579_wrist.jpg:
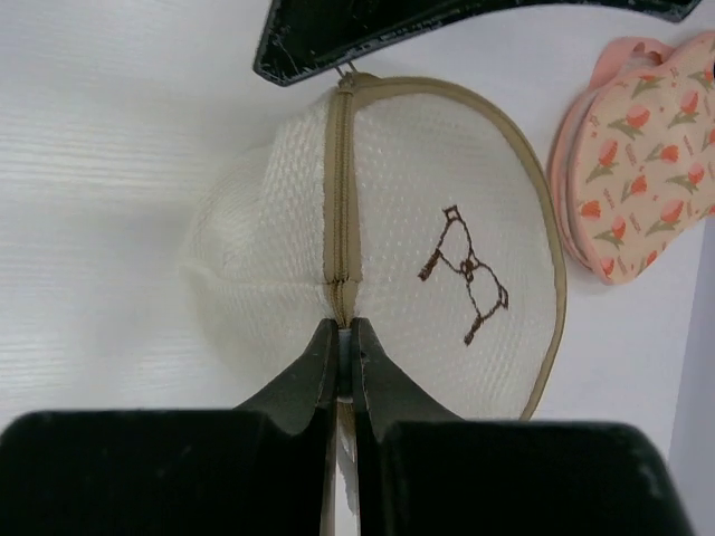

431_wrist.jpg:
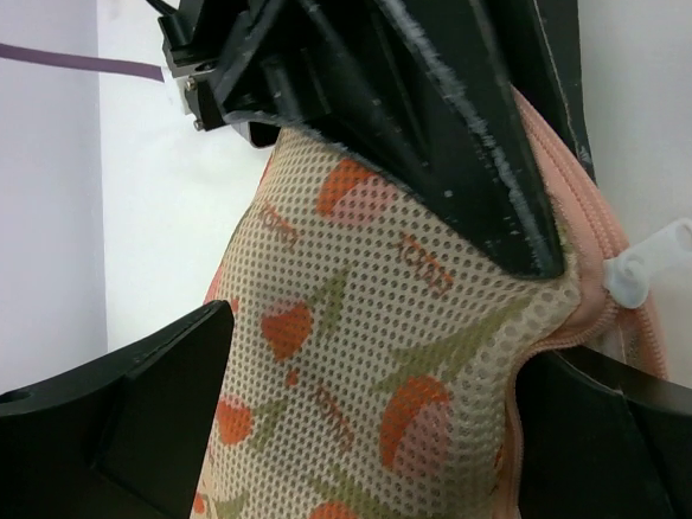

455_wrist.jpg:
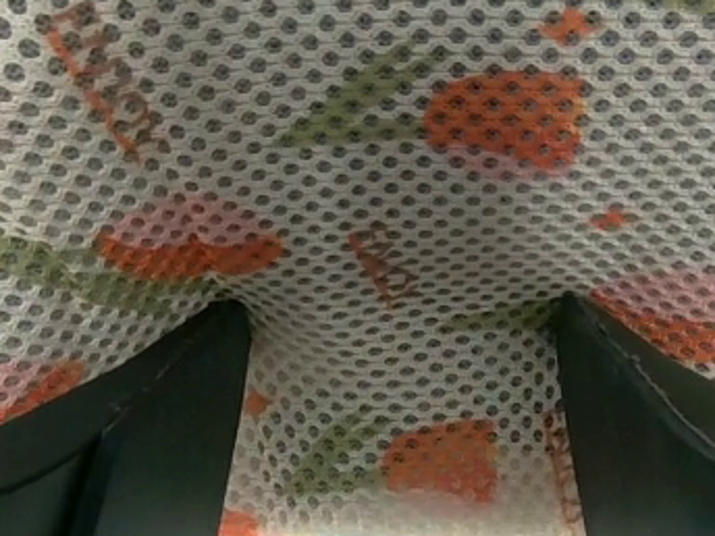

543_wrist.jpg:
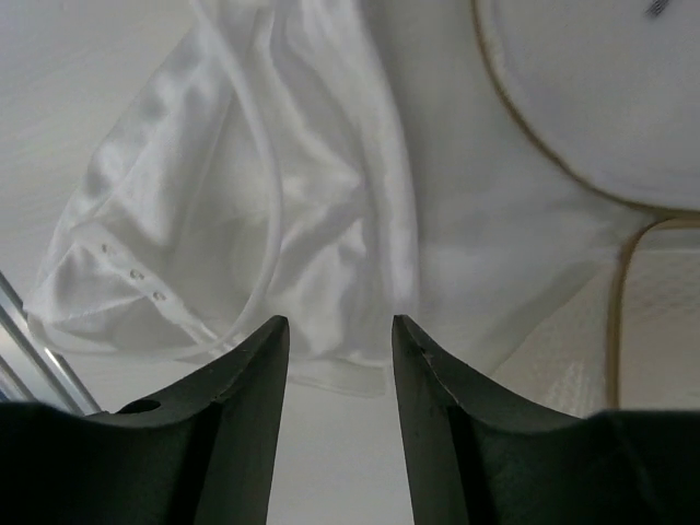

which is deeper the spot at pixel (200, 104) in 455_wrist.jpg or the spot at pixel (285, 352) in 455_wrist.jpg The spot at pixel (285, 352) in 455_wrist.jpg.
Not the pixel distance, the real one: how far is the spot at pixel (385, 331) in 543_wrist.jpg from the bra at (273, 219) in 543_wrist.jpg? 7.5 centimetres.
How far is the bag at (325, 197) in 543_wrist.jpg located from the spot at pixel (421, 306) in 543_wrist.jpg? 6.9 centimetres.
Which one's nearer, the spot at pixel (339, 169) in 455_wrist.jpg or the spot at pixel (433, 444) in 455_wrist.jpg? The spot at pixel (339, 169) in 455_wrist.jpg.
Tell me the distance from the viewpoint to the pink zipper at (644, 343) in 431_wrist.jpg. 10.2 centimetres.
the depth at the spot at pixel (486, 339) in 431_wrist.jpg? 10.5 centimetres.
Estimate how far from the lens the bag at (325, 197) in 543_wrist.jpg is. 16.6 centimetres.
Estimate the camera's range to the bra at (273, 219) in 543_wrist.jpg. 16.8 centimetres.
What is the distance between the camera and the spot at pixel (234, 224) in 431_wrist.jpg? 31.4 centimetres.
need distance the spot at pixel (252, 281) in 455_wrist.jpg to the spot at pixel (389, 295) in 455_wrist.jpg 2.4 centimetres.
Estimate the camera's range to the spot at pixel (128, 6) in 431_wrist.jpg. 42.4 centimetres.
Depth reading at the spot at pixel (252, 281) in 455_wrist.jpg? 14.3 centimetres.
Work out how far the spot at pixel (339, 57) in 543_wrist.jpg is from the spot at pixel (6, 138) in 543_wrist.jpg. 16.7 centimetres.
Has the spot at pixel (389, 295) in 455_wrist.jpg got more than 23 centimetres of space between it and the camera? No.
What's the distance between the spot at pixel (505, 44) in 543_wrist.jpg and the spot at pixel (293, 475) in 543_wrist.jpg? 26.5 centimetres.
